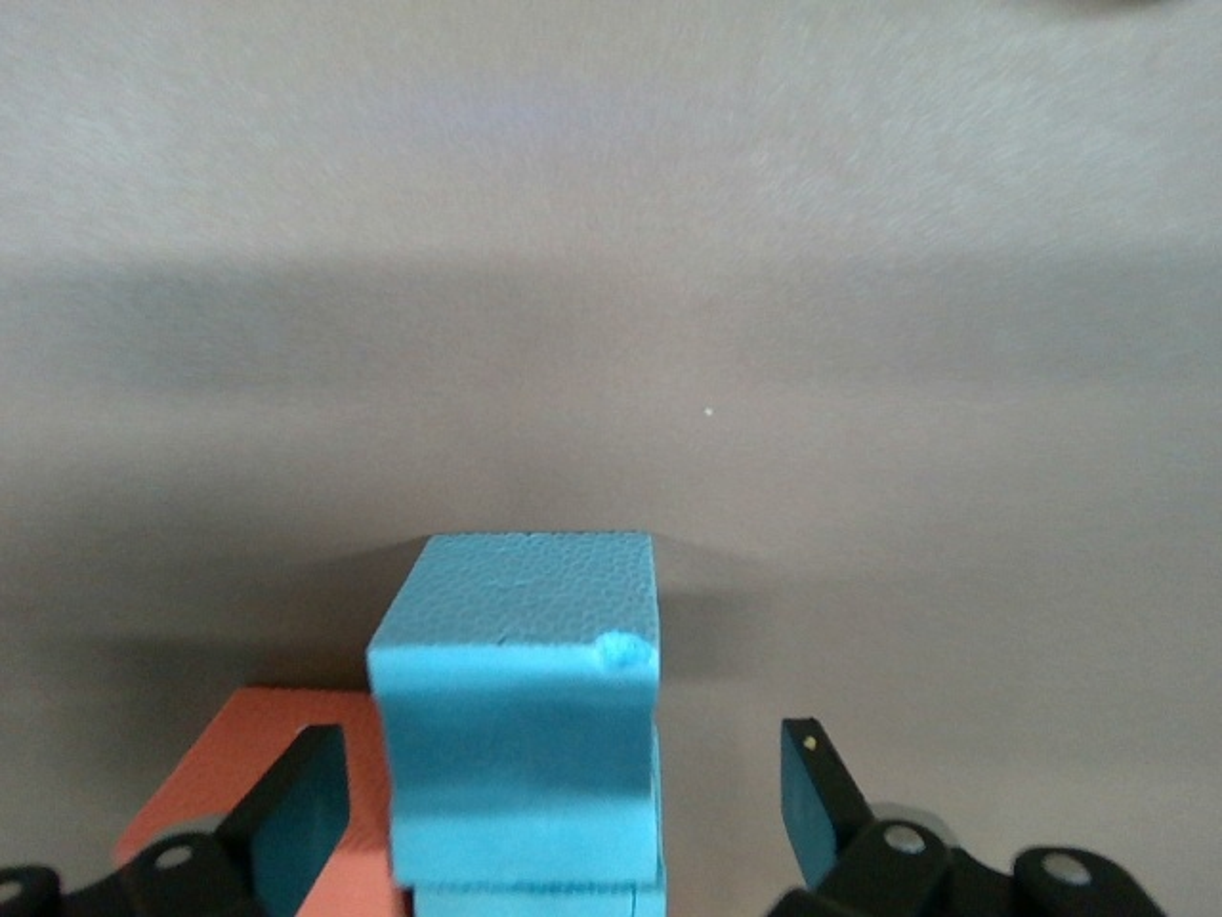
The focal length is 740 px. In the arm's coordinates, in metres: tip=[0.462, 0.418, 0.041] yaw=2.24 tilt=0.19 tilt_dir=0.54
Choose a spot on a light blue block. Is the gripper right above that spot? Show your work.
Light blue block: at (514, 707)
Spot straight below the gripper: (566, 730)
Error right in the picture ≈ -0.008 m
Error up in the picture ≈ 0.020 m
Picture right, in the arm's axes = (cos(yaw), sin(yaw)) = (cos(2.24), sin(2.24)) = (-0.620, 0.784)
Picture up, in the arm's axes = (-sin(yaw), cos(yaw)) = (-0.784, -0.620)
Move = error right · picture right + error up · picture up = -0.008 · (-0.620, 0.784) + 0.020 · (-0.784, -0.620) = (-0.011, -0.019) m
Goal = tip + move = (0.462, 0.418) + (-0.011, -0.019) = (0.451, 0.399) m
Length of the move = √((-0.011)² + (-0.019)²) = 0.022 m
Lined up (within 0.02 m)? 0.022 ≥ 0.02, so no
